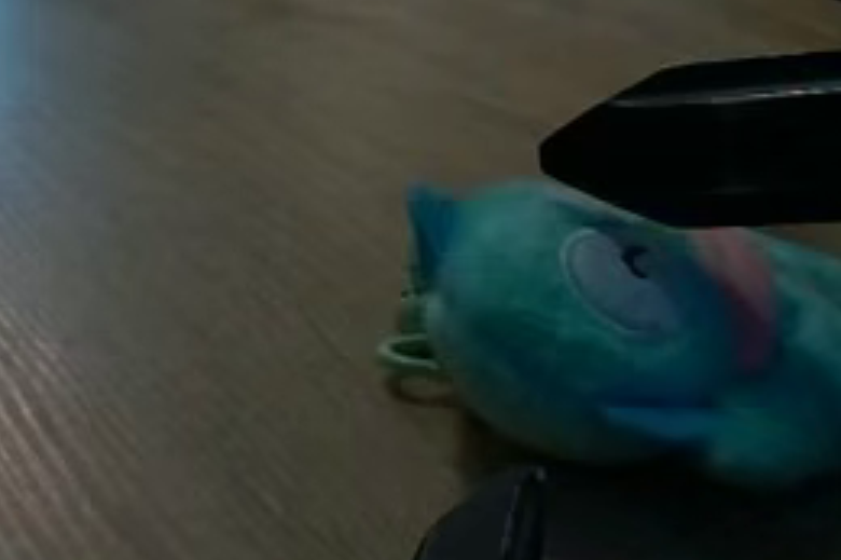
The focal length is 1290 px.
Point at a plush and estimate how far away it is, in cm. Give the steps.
Location: (658, 341)
Edge pixels: (637, 461), (693, 231)
Size in the image = sqrt((693 - 637)^2 + (461 - 231)^2) = 237 px
Physical size ≈ 4.5 cm
Distance from the camera = focal length * physical size / size in the image = 1290 * 4.5 / 237 = 24.5 cm
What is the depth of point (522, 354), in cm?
22.8
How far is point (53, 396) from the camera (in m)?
0.258
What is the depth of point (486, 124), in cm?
42.0
